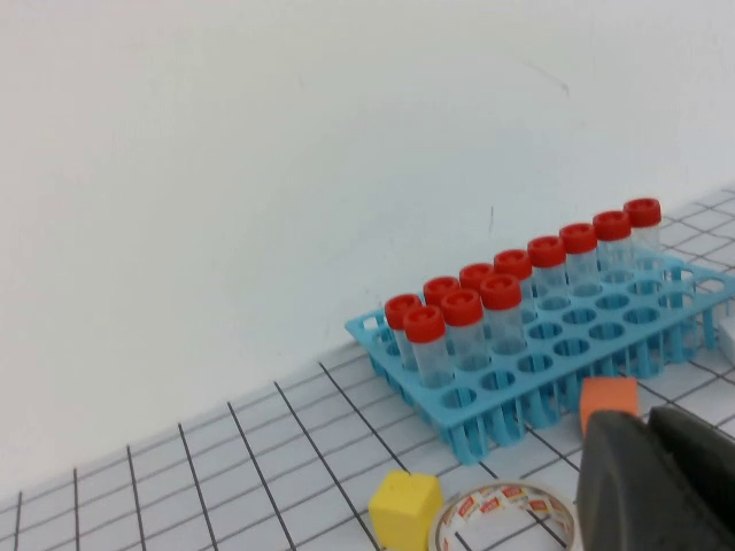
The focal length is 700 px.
depth of the surface at (165, 148) - 57.0 cm.
depth of the surface at (530, 471) - 47.7 cm.
depth of the surface at (185, 317) - 61.8 cm.
depth of the surface at (63, 276) - 56.6 cm.
